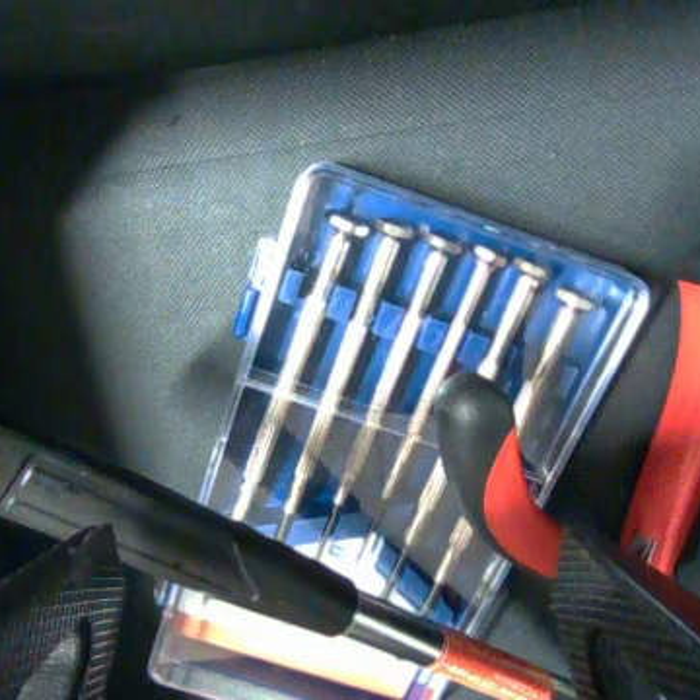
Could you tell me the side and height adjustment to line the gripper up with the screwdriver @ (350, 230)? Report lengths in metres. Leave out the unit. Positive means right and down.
0.003, -0.038

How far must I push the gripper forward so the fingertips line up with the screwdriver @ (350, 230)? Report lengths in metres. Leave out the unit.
0.061

